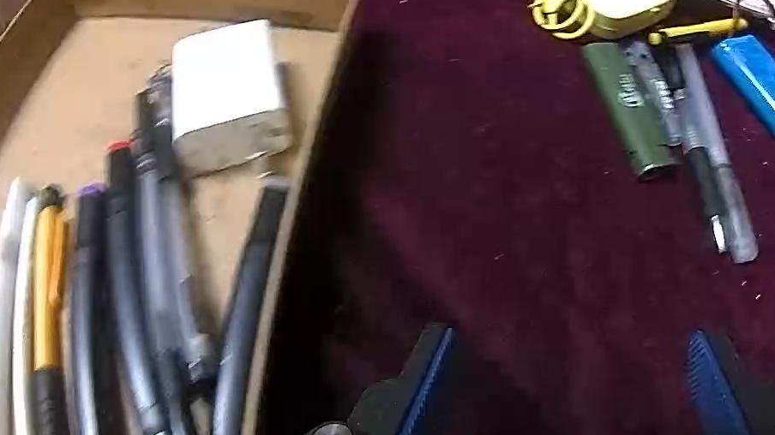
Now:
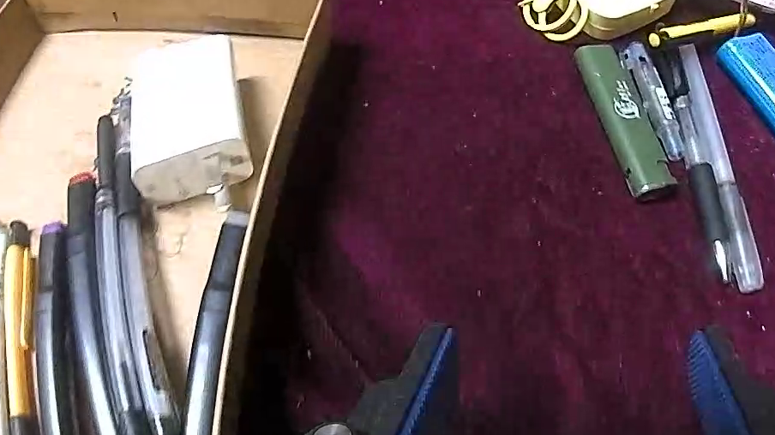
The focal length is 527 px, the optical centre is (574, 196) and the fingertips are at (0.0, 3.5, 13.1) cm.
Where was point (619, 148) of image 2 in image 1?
[624, 132]
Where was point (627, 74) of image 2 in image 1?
[630, 69]
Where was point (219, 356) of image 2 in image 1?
[259, 303]
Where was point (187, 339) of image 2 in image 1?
[225, 292]
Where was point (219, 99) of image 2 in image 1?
[260, 75]
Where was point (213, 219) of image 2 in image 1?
[252, 185]
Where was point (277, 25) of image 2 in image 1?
[310, 16]
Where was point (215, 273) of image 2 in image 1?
[257, 230]
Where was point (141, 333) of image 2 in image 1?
[180, 284]
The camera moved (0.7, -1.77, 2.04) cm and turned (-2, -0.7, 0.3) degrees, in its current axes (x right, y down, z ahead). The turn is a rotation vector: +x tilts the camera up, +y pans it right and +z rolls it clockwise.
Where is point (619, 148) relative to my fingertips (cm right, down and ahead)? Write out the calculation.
Same point in image 1: (624, 132)
Lens distortion: small
Without the rotation = (624, 132) rotated by (2, 0.7, -0.3) degrees = (630, 113)
Disparity in y = 113 - 148 = -35 px
Pixels from centre = 113 - 196 = -83 px
Depth = (focal length * move down - pixels from centre * move ahead) / disparity = (527 * (-1.77) - (-83) * 2.04) / (-35) = (-932.79 - (-169.32)) / (-35) = -763.47 / (-35) = 21.8 cm
Right of the camera = (x - centre x) * depth / focal length = (619 - 574) * 21.8 / 527 = 1.9 cm
Down from the camera = (y - centre y) * depth / focal length = (148 - 196) * 21.8 / 527 = -2.0 cm
From the fingertips = (right, down, depth) - fingertips = (1.9, -2.0, 21.8) - (0.0, 3.5, 13.1) = (1.9, -5.5, 8.7) cm
Would closing now pinch that exact spot? no
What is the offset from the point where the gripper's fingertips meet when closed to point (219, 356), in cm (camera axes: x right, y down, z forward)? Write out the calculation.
Same point in image 1: (259, 303)
Lens distortion: too large to triangulate
Depth by eye ≈ 12.7 cm
Right of the camera ≈ -10.7 cm
Down from the camera ≈ 4.8 cm
From the fingertips = (right, down, depth) - fingertips = (-10.7, 4.8, 12.7) - (0.0, 3.5, 13.1) = (-10.7, 1.3, -0.4) cm
Would closing now pinch that exact spot? no
